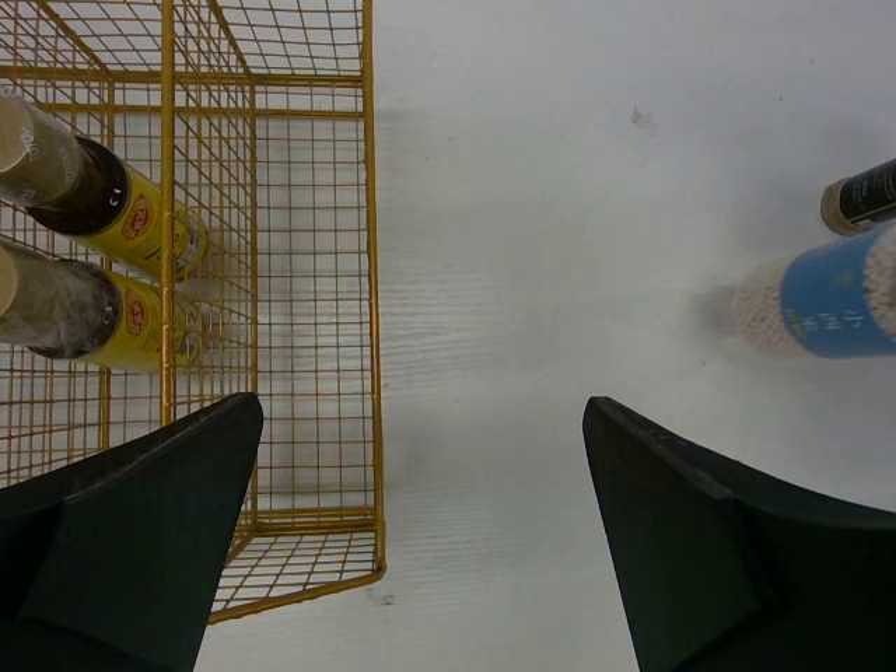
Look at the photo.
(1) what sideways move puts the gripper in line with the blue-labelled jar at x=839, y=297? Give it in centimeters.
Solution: Right 18.8 centimetres.
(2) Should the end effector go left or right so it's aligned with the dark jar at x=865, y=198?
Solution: Right.
